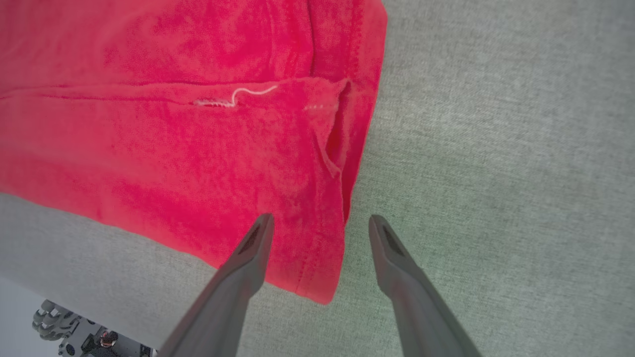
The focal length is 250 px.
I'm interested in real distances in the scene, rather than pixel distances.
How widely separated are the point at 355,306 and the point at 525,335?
0.085m

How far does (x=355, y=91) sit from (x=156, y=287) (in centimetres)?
16.6

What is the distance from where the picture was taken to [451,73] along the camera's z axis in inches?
4.35

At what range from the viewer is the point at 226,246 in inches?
5.18

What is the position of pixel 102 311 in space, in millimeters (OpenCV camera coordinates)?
(-149, 92, 165)

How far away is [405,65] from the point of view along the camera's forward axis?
113 millimetres

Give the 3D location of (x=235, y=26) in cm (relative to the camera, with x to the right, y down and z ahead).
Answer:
(-3.9, -7.5, 11.8)

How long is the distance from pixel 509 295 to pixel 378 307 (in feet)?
0.209

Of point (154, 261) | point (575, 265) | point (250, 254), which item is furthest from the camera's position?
point (154, 261)

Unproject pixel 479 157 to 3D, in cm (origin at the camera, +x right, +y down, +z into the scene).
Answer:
(7.6, -1.0, 11.2)

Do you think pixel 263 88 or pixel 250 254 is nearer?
pixel 250 254

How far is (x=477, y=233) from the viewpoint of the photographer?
0.379 ft

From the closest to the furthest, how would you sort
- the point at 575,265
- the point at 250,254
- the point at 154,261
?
the point at 250,254 → the point at 575,265 → the point at 154,261

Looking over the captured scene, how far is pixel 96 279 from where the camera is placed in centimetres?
16.0

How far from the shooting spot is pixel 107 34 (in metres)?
0.129

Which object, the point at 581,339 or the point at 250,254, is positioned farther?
the point at 581,339

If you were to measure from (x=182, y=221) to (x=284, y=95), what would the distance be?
3.53 inches

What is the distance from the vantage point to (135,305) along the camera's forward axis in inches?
6.21

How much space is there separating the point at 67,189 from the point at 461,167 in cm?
22.7

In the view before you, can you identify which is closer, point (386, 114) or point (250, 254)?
point (250, 254)

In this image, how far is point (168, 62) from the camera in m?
0.126

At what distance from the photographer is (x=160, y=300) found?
0.502 feet

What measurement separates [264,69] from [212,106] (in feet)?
0.104
